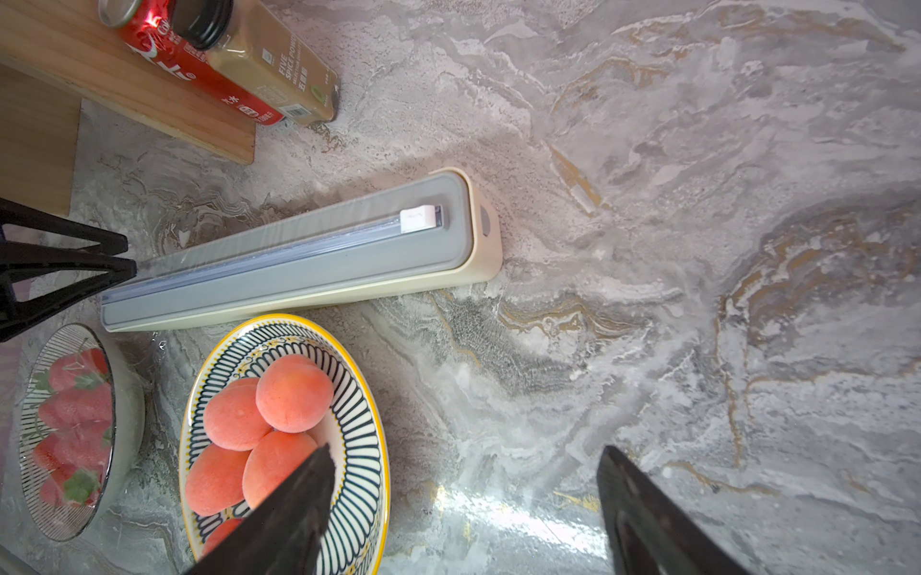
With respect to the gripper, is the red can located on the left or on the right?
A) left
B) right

A

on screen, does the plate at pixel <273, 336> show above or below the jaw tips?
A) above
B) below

A

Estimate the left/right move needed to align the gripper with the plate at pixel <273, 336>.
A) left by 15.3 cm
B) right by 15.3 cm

A

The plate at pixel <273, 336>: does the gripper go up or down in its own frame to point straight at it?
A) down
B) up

A

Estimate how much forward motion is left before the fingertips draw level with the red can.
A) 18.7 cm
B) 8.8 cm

A

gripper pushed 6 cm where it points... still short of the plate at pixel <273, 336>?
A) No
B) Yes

B

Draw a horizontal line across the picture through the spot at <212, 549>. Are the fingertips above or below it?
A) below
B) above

B

